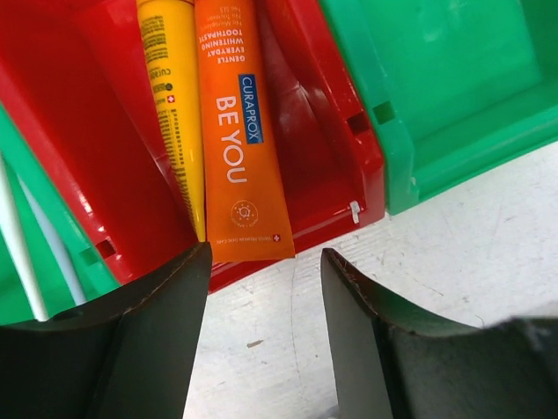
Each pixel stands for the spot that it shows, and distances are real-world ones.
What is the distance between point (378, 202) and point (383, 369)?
109mm

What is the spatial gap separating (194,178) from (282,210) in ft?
0.15

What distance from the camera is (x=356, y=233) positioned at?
0.22 m

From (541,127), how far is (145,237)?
190mm

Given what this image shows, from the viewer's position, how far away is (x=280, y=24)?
0.15 metres

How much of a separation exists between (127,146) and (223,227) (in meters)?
0.07

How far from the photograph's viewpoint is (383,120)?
0.13 metres

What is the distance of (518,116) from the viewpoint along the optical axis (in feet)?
0.54

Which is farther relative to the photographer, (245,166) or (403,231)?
(403,231)

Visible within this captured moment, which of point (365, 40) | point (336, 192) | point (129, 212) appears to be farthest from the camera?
point (336, 192)

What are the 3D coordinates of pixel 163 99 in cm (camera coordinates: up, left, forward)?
(5.3, 5.6, 16.8)

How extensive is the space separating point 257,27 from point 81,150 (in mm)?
98

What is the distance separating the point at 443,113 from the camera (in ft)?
0.64

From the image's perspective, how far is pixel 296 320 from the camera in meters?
0.24

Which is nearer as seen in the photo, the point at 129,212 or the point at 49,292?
the point at 129,212

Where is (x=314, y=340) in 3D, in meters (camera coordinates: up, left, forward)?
(-0.092, -0.025, 0.242)

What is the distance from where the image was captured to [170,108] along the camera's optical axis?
6.58 inches

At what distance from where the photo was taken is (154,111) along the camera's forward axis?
20.0 cm

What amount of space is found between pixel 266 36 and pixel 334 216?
0.341 feet

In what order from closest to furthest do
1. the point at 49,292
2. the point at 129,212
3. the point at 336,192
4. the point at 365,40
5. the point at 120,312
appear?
the point at 120,312, the point at 365,40, the point at 129,212, the point at 336,192, the point at 49,292

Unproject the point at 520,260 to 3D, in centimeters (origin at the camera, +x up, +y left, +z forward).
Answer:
(-3.3, -15.6, 22.2)

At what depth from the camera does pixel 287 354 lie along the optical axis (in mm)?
245

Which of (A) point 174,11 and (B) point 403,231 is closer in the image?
(A) point 174,11
